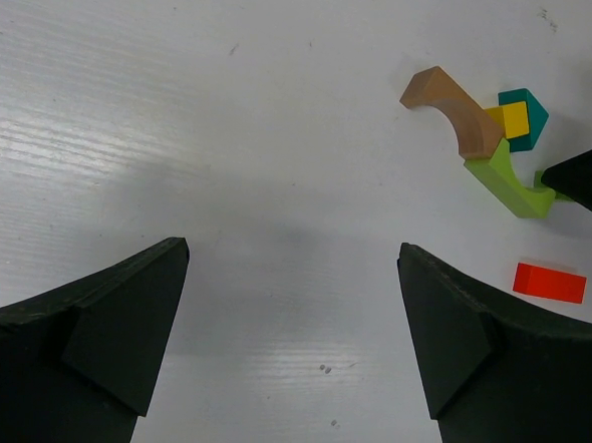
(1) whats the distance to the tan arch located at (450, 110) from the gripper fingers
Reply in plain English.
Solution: Straight-line range from the fingertips to the tan arch located at (450, 110): 0.194m.
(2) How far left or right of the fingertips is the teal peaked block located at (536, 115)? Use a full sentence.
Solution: The lateral move that lines the hand up with the teal peaked block located at (536, 115) is 0.180m to the right.
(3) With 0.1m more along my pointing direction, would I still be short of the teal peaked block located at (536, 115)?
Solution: Yep
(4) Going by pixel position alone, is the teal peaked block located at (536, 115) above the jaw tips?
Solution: Yep.
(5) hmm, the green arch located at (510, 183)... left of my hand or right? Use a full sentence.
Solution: With the gripper as reference, the green arch located at (510, 183) sits to the right.
